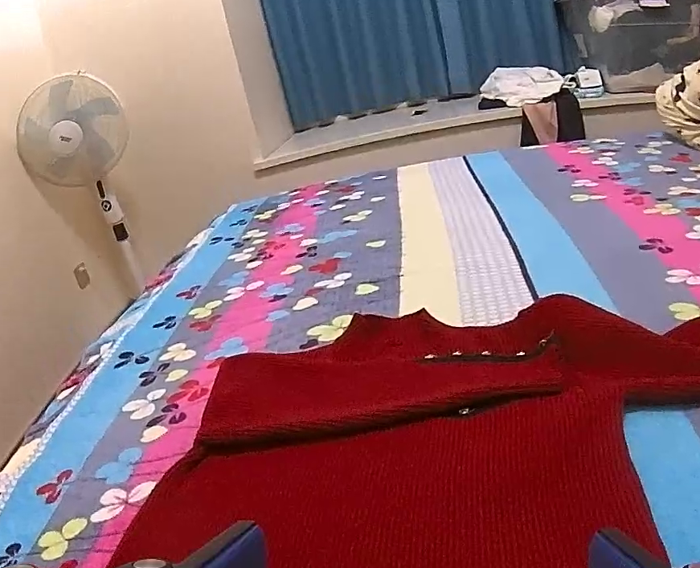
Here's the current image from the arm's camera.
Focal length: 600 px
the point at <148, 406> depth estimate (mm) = 821
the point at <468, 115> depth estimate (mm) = 2199
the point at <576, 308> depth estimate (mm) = 650
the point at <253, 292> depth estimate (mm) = 1127
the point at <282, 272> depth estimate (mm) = 1188
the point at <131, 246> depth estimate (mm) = 2338
